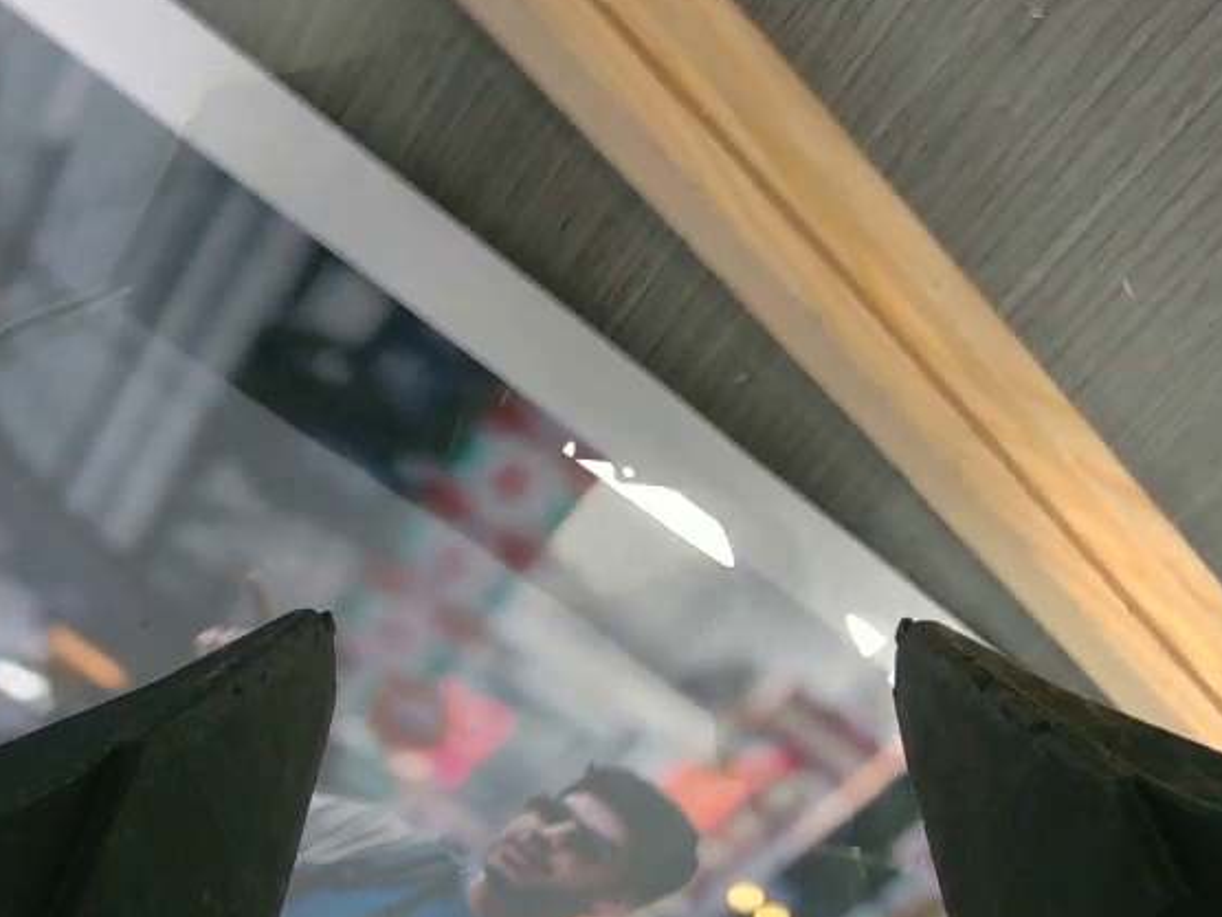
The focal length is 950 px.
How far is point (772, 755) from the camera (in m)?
0.198
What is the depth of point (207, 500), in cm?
18.2
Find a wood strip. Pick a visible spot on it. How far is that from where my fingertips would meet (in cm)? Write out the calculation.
Where the fingertips would meet: pixel (612, 633), depth ≈ 14.9 cm
Wood strip: pixel (658, 67), depth ≈ 14.5 cm
Ahead = object depth - fingertip depth = 14.5 - 14.9 = -0.4 cm
Right of the fingertips ≈ 0.7 cm
Down from the fingertips ≈ -8.7 cm
Total distance = √(ahead² + right² + down²) = √((-0.4)² + 0.7² + (-8.7)²) = 8.7 cm
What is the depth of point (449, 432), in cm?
17.3
